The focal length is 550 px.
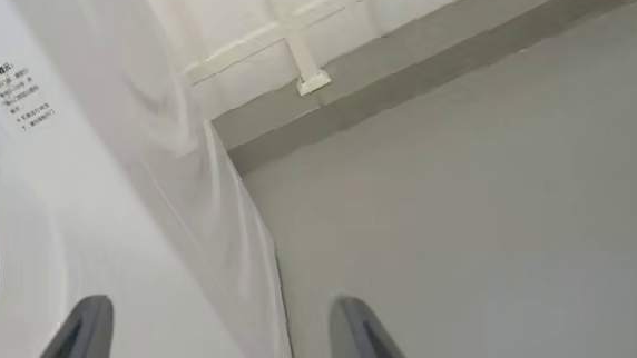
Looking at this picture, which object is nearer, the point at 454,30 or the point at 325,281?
the point at 325,281

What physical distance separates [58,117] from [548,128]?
75.7 centimetres

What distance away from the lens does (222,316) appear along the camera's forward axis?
1.514ft

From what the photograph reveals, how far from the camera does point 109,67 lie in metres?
0.45

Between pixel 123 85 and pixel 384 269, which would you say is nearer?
pixel 123 85

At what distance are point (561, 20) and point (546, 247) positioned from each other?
0.62m

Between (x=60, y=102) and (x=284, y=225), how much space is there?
2.079 ft

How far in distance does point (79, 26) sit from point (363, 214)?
22.79 inches

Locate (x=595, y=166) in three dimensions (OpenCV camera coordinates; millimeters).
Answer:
(351, -14, 797)

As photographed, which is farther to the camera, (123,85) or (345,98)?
(345,98)

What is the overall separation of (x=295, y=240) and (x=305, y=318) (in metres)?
0.19

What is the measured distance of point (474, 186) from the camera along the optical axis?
33.73 inches

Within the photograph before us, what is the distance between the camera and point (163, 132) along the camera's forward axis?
515 mm

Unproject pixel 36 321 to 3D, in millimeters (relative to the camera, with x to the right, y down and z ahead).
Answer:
(-250, 128, 447)

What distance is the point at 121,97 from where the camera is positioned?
444 millimetres

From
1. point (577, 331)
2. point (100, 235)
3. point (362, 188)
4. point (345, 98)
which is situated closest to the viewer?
point (100, 235)

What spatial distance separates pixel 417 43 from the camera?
1213mm

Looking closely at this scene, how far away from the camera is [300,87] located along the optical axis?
3.949ft

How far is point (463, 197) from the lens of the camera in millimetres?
844

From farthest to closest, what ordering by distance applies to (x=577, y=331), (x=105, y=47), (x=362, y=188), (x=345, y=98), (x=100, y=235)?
(x=345, y=98), (x=362, y=188), (x=577, y=331), (x=105, y=47), (x=100, y=235)

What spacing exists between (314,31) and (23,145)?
3.294 feet

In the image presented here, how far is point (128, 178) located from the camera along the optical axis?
38.5cm

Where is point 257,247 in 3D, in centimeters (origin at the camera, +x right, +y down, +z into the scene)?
(-7.8, 8.9, 71.0)
